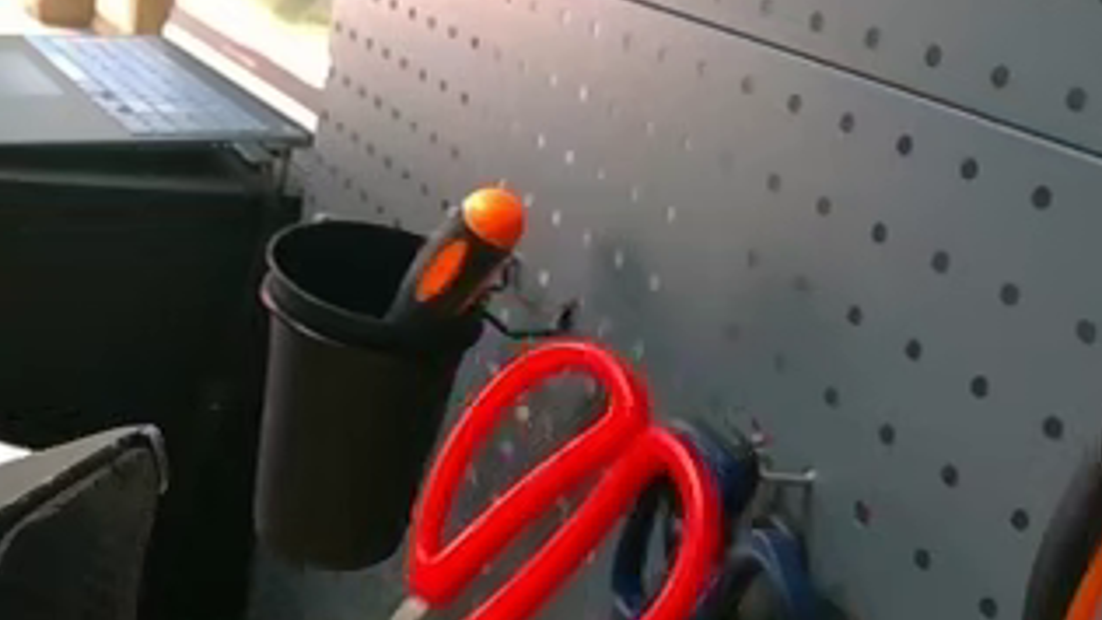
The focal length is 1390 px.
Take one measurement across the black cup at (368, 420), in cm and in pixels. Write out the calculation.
Physical size ≈ 13.2 cm
Edge pixels: (363, 570), (375, 224)
Apparent size = sqrt((375 - 363)^2 + (570 - 224)^2) = 346 px
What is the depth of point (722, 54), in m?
0.42
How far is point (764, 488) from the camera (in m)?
0.40
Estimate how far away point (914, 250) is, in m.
0.35
